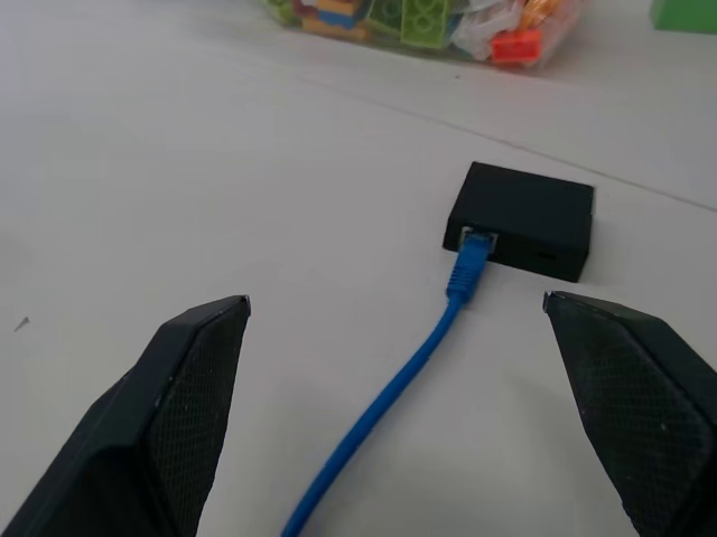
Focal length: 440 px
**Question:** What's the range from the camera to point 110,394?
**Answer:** around 63 mm

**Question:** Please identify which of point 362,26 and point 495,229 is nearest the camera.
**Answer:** point 495,229

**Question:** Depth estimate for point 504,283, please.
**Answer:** around 180 mm

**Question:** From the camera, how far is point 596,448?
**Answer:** around 81 mm

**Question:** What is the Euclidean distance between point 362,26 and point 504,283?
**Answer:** around 269 mm

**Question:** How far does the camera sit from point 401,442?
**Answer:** around 130 mm

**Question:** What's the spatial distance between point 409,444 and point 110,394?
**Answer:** around 91 mm

